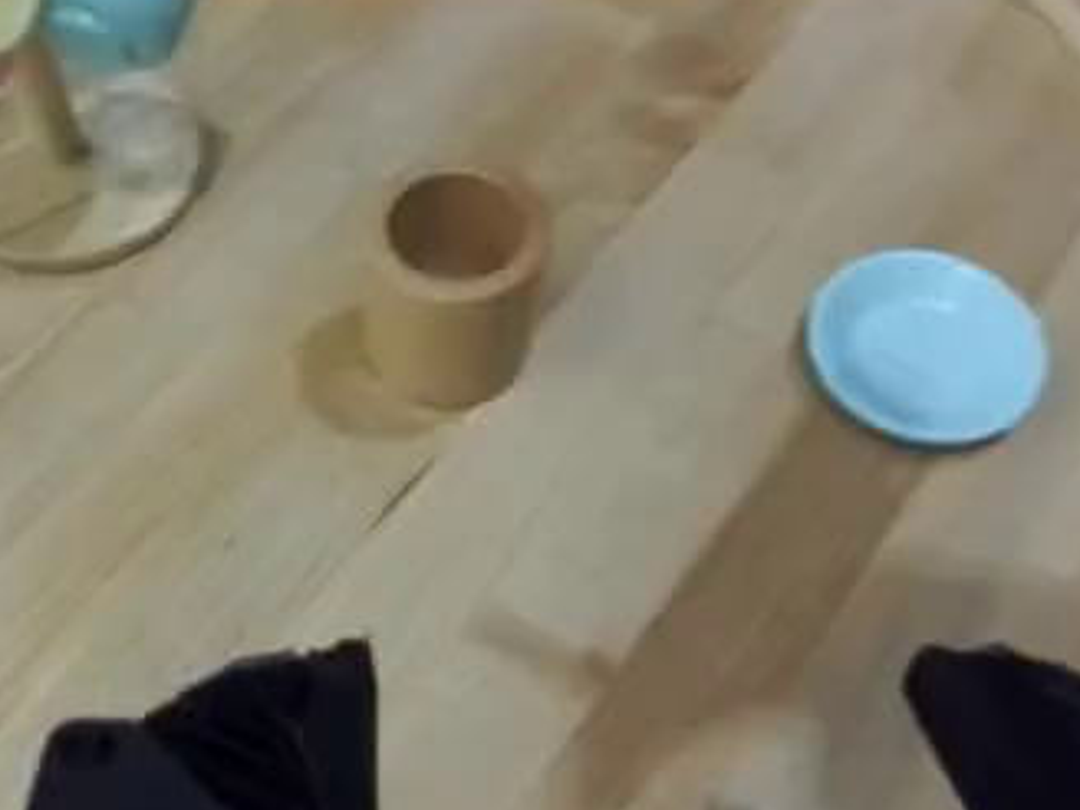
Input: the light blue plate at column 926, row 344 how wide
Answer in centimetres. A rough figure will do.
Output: 8 cm
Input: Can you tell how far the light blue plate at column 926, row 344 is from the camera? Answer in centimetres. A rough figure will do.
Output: 41 cm
